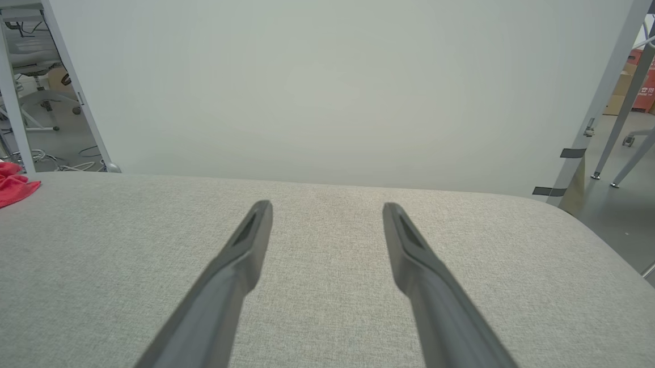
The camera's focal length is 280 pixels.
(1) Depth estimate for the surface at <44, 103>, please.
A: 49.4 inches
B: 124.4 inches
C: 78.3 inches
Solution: C
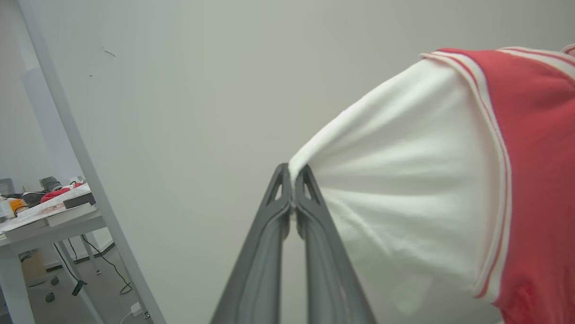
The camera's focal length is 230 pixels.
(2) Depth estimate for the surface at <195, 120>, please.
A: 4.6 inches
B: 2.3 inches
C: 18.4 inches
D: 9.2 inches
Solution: C
